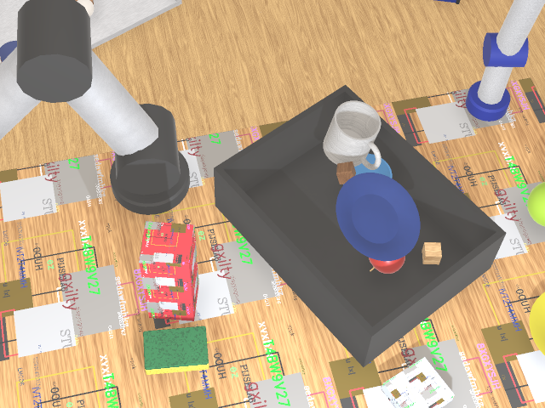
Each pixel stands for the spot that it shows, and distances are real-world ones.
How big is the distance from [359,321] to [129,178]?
1.523ft

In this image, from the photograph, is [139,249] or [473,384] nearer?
[473,384]

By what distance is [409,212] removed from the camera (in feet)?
5.307

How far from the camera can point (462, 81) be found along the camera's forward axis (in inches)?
108.62

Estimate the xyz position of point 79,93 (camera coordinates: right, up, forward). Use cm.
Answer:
(-28.7, 16.6, 142.3)

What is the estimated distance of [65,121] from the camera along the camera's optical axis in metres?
2.639

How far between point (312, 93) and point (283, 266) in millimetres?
1189

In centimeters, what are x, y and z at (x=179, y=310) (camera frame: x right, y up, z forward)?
(-15.3, -17.6, 157.1)

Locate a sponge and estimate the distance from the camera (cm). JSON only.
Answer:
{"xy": [175, 350], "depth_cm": 154.3}

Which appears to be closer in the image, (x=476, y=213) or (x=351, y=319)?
(x=351, y=319)

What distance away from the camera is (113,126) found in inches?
60.25

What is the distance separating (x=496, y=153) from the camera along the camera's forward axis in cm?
180.8

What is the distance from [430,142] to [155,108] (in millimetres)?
532

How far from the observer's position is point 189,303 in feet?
5.076

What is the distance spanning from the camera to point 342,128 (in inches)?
67.33

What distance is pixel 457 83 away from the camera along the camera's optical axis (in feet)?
9.033

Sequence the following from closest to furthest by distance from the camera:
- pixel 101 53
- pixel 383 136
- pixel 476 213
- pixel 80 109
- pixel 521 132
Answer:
pixel 80 109, pixel 476 213, pixel 383 136, pixel 521 132, pixel 101 53

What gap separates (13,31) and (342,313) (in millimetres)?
1689

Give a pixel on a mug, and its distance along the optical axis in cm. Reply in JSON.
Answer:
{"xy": [355, 126], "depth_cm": 169.8}
